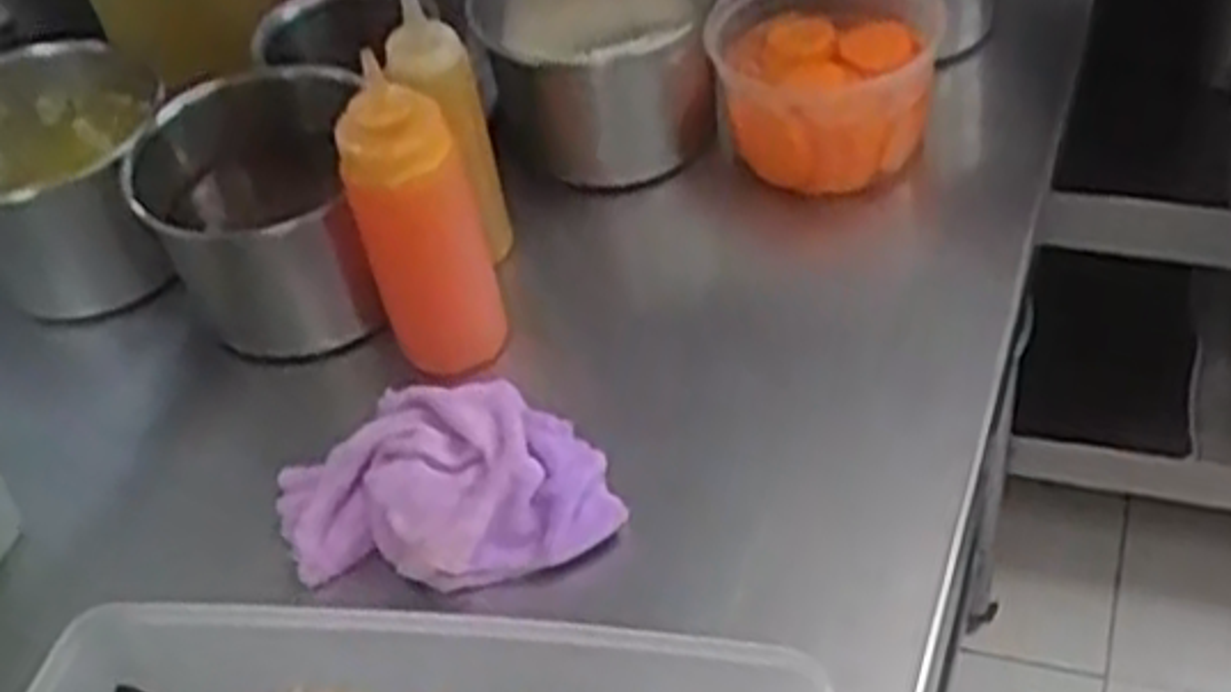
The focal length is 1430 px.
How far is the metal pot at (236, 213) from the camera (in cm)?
83.7
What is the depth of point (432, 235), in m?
0.756
